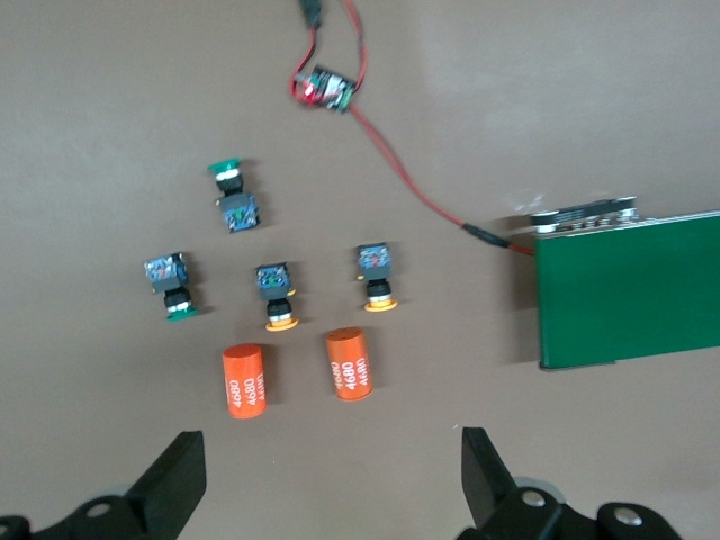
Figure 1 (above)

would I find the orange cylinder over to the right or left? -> left
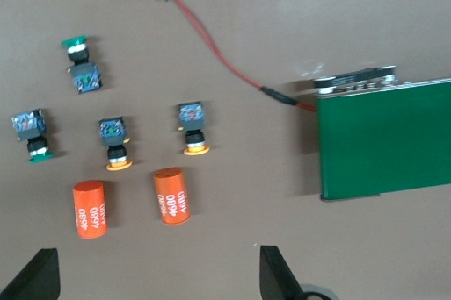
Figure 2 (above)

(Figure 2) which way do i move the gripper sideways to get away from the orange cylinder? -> right
